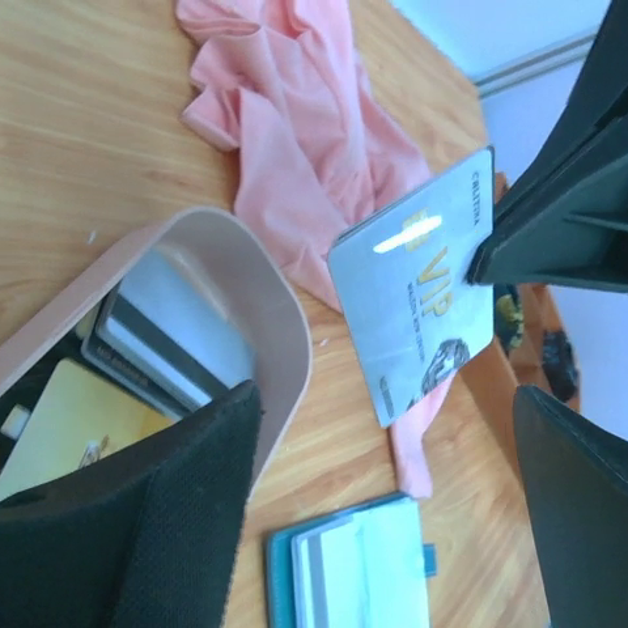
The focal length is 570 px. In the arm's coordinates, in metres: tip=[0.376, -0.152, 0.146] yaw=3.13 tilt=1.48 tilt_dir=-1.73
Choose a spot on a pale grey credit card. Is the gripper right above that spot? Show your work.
Pale grey credit card: at (416, 313)
Going straight down, the gripper lands at: (80, 457)
Error right in the image ≈ 0.008 m
Error up in the image ≈ 0.026 m
Image right, in the arm's axes = (cos(yaw), sin(yaw)) = (cos(3.13), sin(3.13)) = (-1.000, 0.012)
Image up, in the arm's axes = (-sin(yaw), cos(yaw)) = (-0.012, -1.000)
Move = error right × image right + error up × image up = 0.008 × (-1.000, 0.012) + 0.026 × (-0.012, -1.000) = (-0.008, -0.026) m
Goal = tip + move = (0.376, -0.152) + (-0.008, -0.026) = (0.368, -0.178) m
Length of the move = √((-0.008)² + (-0.026)²) = 0.027 m
Lined up (within 0.02 m)? 0.027 ≥ 0.02, so no
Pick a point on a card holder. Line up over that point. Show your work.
Card holder: at (208, 245)
Going straight down, the gripper lands at: (80, 457)
Error right in the image ≈ 0.016 m
Error up in the image ≈ 0.100 m
Image right, in the arm's axes = (cos(yaw), sin(yaw)) = (cos(3.13), sin(3.13)) = (-1.000, 0.012)
Image up, in the arm's axes = (-sin(yaw), cos(yaw)) = (-0.012, -1.000)
Move = error right × image right + error up × image up = 0.016 × (-1.000, 0.012) + 0.100 × (-0.012, -1.000) = (-0.017, -0.100) m
Goal = tip + move = (0.376, -0.152) + (-0.017, -0.100) = (0.359, -0.252) m
Length of the move = √((-0.017)² + (-0.100)²) = 0.101 m
Lined up before moving (within 0.02 m)? 0.101 ≥ 0.02, so no
